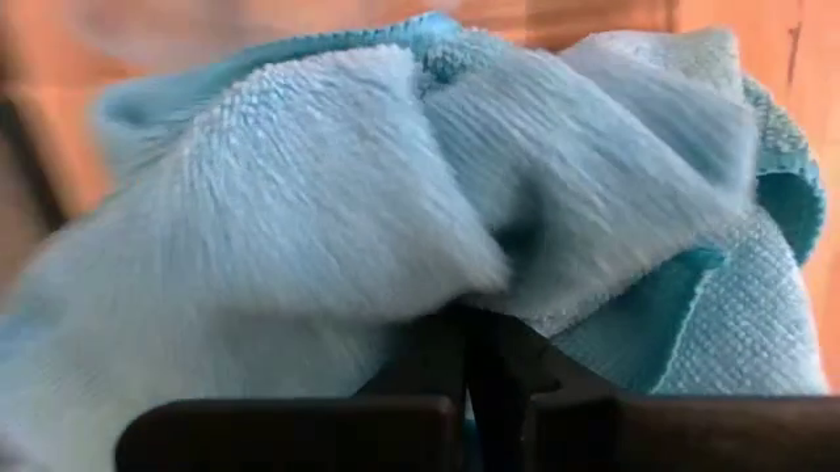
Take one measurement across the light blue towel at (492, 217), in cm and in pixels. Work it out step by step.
Real size ~ 17.9 cm
Edge pixels: (28, 270), (814, 181)
Size in the image = sqrt((814 - 28)**2 + (270 - 181)**2) = 791 px
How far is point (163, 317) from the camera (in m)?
0.092
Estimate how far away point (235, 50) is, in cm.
13.7
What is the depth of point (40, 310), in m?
0.100
